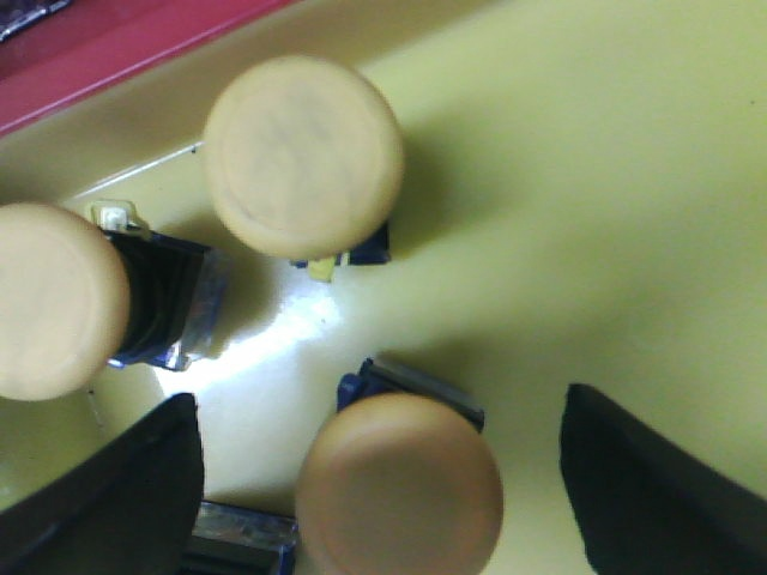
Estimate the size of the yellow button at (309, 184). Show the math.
Actual size ~ 3.9 cm
Endpoints: (283, 58), (325, 257)
Apparent size = sqrt((325 - 283)**2 + (257 - 58)**2) = 203 px
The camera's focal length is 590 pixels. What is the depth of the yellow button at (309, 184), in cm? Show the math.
Distance = focal length * actual size / apparent size = 590 * 3.9 / 203 = 11.3 cm
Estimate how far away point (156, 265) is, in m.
0.151
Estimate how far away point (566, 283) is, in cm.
18.3
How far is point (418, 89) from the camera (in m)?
0.188
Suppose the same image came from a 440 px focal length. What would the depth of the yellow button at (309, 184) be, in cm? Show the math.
Distance = focal length * actual size / apparent size = 440 * 3.9 / 203 = 8.5 cm
